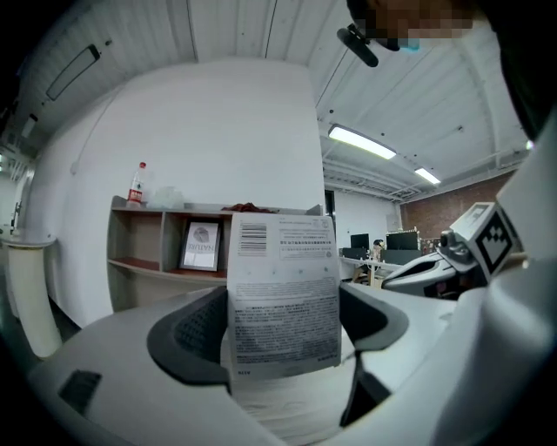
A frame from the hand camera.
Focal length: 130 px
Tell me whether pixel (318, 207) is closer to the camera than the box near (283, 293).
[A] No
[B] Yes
A
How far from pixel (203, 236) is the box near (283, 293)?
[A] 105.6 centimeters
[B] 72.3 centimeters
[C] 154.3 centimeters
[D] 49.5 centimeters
D
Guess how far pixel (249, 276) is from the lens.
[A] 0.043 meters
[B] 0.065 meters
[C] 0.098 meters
C
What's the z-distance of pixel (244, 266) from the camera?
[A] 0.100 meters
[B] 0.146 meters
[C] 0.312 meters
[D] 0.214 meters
A
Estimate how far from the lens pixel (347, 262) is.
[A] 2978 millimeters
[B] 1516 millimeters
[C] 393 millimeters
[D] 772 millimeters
A
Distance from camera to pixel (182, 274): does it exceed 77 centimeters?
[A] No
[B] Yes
A
